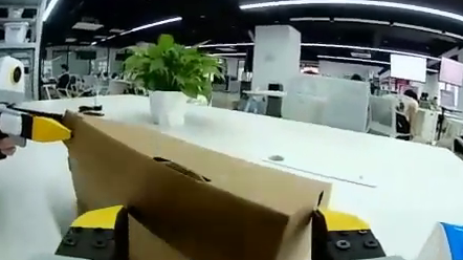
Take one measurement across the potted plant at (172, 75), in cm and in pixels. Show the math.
Real size ≈ 25.2 cm
Opposite edges: (147, 90), (207, 56)
Size in the image = √((207 - 147)² + (90 - 56)²) = 69 px
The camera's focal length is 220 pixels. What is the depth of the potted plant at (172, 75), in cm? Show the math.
Distance = focal length · real size / size in the image = 220 · 25.2 / 69 = 80.3 cm
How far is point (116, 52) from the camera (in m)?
5.413
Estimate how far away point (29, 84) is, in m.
1.660
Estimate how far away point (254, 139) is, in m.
0.681
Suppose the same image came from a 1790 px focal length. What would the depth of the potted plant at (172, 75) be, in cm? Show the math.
Distance = focal length · real size / size in the image = 1790 · 25.2 / 69 = 653.7 cm
